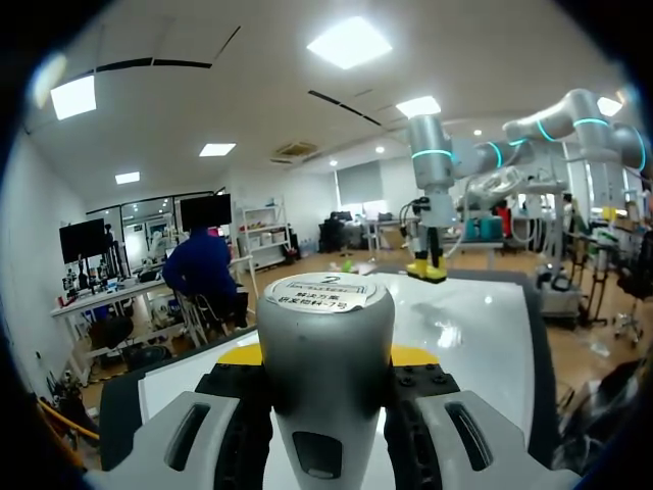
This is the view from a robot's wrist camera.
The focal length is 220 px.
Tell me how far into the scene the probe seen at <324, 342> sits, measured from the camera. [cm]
Approximately 6.2 centimeters.
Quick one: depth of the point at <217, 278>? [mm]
Approximately 1497 millimeters.
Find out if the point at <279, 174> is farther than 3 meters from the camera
Yes.
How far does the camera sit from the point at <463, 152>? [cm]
Approximately 43.7 centimeters.
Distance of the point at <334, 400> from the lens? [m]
Approximately 0.064 meters.
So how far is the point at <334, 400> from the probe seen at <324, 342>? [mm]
Approximately 26 millimeters.
